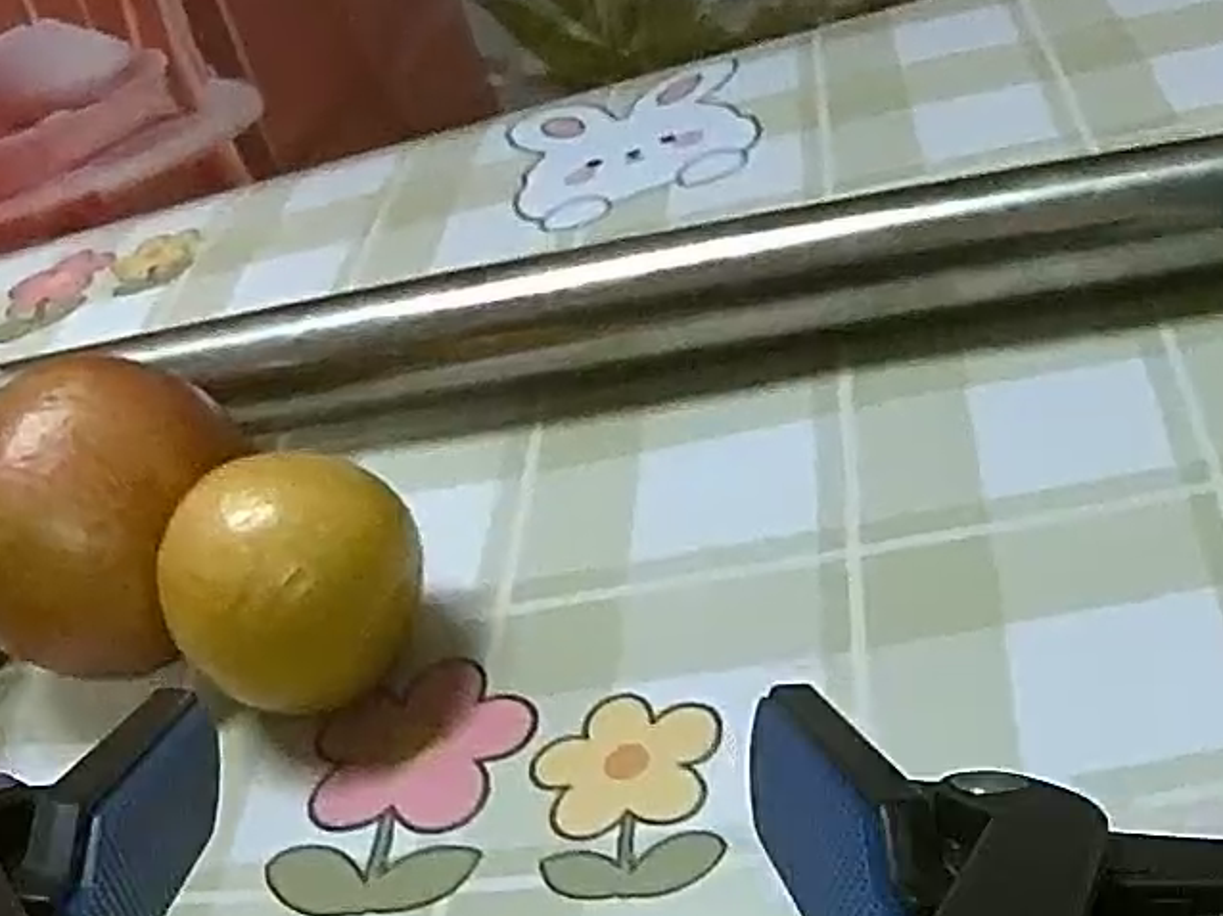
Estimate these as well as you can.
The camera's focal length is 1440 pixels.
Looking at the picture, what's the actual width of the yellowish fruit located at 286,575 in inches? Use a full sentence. The estimated width of the yellowish fruit located at 286,575 is 1.9 inches.
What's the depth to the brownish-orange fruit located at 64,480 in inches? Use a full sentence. Along the camera's viewing axis, the brownish-orange fruit located at 64,480 is 10.4 inches out.
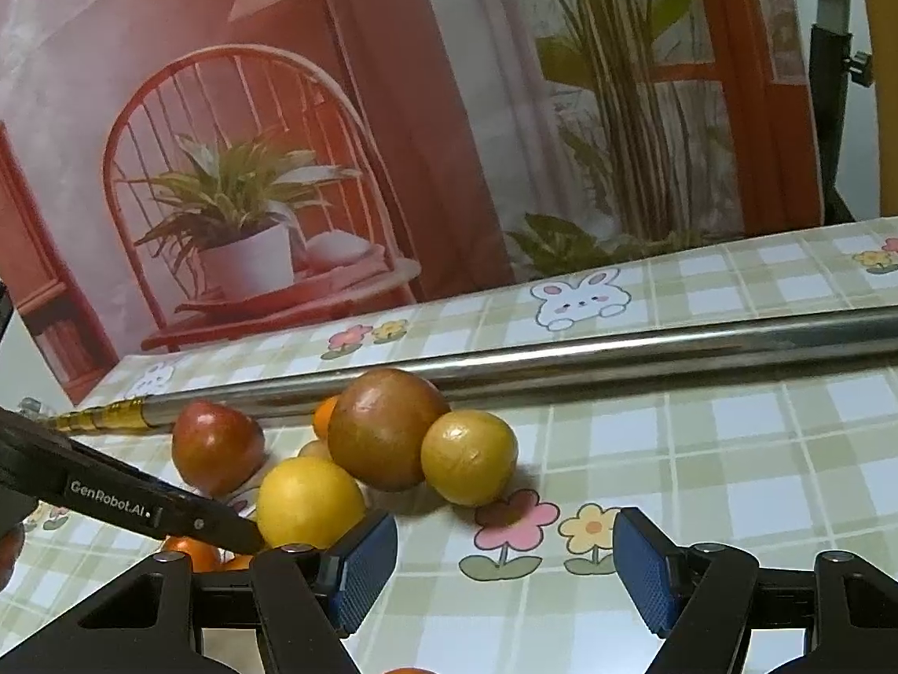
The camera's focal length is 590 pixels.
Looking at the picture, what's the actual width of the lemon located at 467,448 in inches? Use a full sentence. The estimated width of the lemon located at 467,448 is 1.8 inches.
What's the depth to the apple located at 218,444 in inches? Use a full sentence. Along the camera's viewing axis, the apple located at 218,444 is 13.3 inches out.
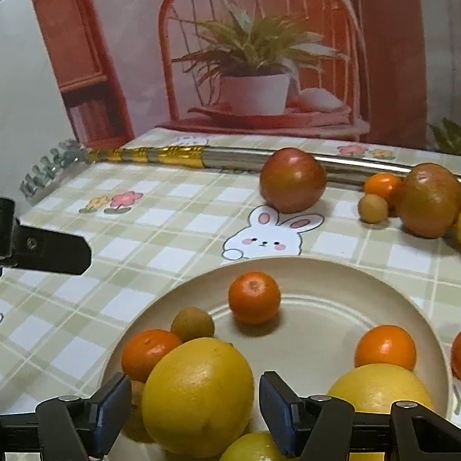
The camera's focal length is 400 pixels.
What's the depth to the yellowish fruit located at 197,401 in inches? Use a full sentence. Along the camera's viewing axis, the yellowish fruit located at 197,401 is 6.4 inches out.
